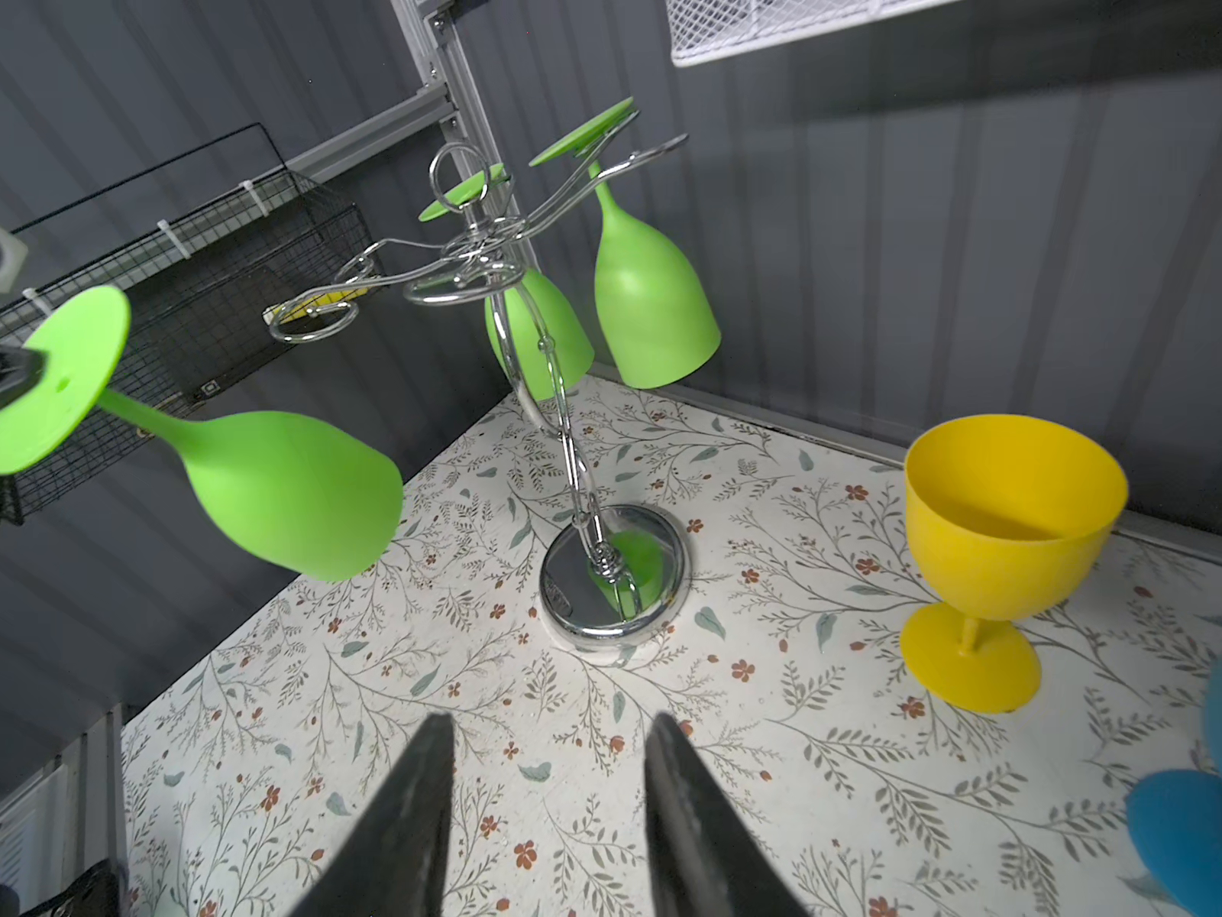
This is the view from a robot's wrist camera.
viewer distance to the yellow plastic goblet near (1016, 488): 29.1 centimeters
